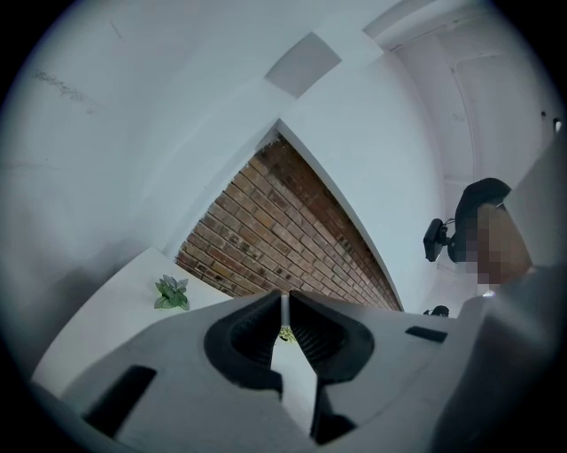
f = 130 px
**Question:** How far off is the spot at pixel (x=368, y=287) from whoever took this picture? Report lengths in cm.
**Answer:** Estimated at 114.9 centimeters.

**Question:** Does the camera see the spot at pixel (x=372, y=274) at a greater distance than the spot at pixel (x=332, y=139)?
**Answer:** Yep.

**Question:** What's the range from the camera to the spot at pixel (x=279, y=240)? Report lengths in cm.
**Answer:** Estimated at 70.5 centimeters.

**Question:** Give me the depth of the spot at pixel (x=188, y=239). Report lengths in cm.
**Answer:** It's 55.3 centimeters away.

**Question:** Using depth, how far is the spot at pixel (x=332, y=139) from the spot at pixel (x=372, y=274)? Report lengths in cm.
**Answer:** Best guess: 122.7 centimeters.

